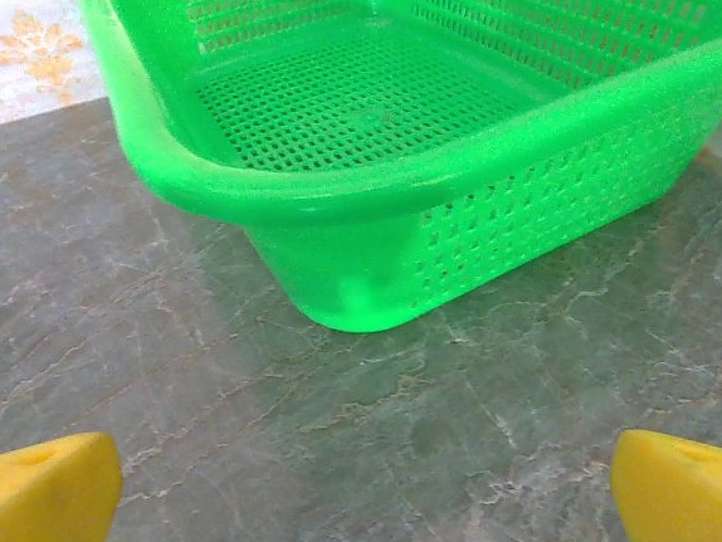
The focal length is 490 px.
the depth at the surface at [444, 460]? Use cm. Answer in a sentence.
From the viewpoint of this photo, the surface at [444, 460] is 15.9 cm away.
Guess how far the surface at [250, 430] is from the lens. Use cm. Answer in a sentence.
The z-distance from the camera to the surface at [250, 430] is 17.4 cm.
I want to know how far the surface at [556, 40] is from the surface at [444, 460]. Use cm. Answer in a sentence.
As the crow flies, the surface at [556, 40] to the surface at [444, 460] is 23.6 cm.
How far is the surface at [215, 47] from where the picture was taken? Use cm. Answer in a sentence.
The camera sees the surface at [215, 47] at a depth of 38.9 cm.
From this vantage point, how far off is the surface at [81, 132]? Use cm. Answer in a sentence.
From the viewpoint of this photo, the surface at [81, 132] is 35.3 cm away.
